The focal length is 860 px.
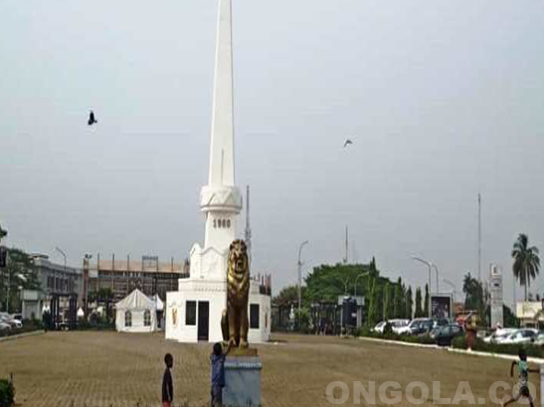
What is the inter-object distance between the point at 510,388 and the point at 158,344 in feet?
79.6

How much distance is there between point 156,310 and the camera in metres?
69.7

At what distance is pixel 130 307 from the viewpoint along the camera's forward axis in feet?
224

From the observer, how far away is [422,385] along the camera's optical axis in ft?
77.1

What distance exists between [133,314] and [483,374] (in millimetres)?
45138

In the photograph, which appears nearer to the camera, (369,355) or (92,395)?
(92,395)

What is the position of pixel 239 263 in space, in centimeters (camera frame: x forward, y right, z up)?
(1422, -54, -99)

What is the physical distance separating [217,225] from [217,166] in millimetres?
3588

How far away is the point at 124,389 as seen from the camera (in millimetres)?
21230

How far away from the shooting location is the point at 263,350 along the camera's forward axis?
129 feet

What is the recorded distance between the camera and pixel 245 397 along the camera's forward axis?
13.3 m

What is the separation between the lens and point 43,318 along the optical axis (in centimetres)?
6719

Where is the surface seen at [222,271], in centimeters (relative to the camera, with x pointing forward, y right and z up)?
(5057, -291, -399)

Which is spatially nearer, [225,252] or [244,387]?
[244,387]

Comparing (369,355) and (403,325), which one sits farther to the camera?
(403,325)

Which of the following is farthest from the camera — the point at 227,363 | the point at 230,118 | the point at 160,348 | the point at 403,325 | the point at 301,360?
the point at 403,325

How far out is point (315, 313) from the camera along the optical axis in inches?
2992

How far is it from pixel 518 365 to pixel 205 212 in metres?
35.8

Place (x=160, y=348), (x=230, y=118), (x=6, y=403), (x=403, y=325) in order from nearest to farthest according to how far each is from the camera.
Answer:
(x=6, y=403), (x=160, y=348), (x=230, y=118), (x=403, y=325)

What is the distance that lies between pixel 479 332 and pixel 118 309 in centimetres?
2970

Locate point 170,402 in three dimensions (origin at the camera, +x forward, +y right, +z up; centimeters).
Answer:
(1415, -166, -326)

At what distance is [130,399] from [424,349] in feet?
85.8

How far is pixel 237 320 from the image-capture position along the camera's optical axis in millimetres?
13929
